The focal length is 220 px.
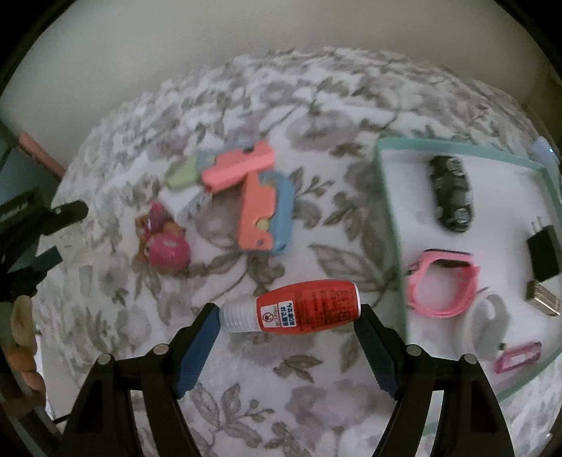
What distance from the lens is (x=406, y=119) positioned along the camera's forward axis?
186 mm

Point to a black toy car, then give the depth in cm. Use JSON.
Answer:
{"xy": [451, 193], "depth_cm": 13.2}

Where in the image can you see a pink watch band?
(440,283)

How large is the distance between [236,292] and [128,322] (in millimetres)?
139

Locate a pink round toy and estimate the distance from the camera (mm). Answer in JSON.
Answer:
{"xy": [167, 248], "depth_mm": 158}

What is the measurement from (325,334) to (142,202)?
10.02 inches

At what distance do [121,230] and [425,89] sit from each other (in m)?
0.468

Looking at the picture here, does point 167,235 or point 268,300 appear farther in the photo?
point 167,235

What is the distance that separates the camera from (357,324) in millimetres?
105

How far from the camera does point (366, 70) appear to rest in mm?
233

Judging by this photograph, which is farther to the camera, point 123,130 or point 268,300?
point 123,130

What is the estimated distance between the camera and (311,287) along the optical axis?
0.350 ft

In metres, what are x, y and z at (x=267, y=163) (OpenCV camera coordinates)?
(-0.015, -0.075, 0.182)

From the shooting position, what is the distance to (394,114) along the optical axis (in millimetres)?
190

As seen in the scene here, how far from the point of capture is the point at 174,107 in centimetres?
29.5

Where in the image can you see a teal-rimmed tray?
(390, 218)

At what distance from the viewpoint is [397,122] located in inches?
7.38

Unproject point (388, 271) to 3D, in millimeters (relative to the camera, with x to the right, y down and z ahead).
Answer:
(79, 18, 151)

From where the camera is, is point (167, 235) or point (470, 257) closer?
point (470, 257)

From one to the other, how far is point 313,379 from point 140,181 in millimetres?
307

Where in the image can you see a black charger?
[544,255]

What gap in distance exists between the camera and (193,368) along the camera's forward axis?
75mm
